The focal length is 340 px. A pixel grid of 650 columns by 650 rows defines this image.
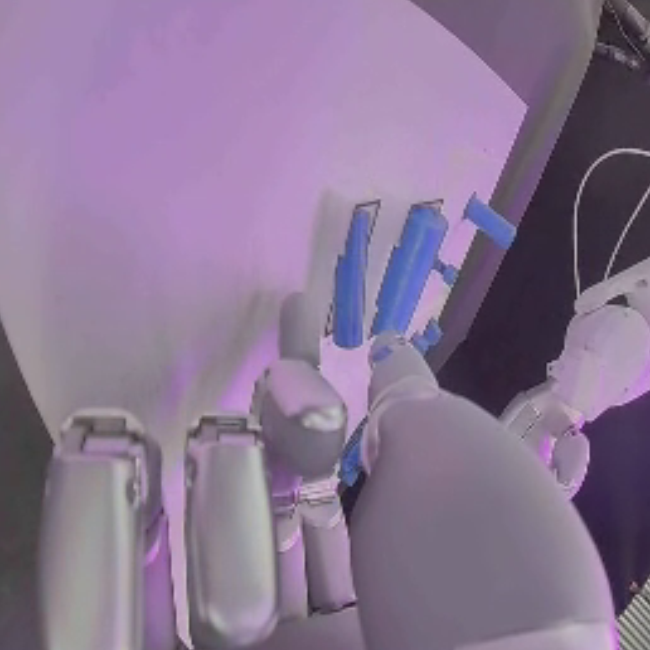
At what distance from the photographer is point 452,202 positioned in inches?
9.03

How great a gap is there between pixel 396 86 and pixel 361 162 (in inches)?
1.17

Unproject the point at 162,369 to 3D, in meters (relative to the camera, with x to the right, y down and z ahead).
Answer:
(-0.053, 0.010, 0.105)

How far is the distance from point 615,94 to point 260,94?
2.504 ft

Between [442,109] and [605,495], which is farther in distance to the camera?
[605,495]

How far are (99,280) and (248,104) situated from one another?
5.3 centimetres

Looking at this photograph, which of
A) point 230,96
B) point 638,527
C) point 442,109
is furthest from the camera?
point 638,527

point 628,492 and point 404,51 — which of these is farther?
point 628,492

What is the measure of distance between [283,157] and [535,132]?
0.391m

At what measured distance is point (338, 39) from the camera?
9.8 cm

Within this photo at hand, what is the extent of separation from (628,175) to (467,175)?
0.653 m

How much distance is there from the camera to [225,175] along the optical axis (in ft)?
0.305

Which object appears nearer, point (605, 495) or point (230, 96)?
point (230, 96)

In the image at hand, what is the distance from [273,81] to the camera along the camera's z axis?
9.0 centimetres

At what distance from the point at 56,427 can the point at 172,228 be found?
56 millimetres

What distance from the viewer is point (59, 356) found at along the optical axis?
74 millimetres

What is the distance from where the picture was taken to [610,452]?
731mm

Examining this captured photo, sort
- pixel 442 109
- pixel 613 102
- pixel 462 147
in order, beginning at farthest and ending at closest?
pixel 613 102 > pixel 462 147 > pixel 442 109

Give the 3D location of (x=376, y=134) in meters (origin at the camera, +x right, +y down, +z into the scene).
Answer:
(0.020, -0.063, 0.134)

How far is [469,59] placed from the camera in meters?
0.158

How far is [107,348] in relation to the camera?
85 mm

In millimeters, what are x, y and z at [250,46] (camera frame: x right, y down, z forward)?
(-20, -59, 80)

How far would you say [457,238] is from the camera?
27.4cm
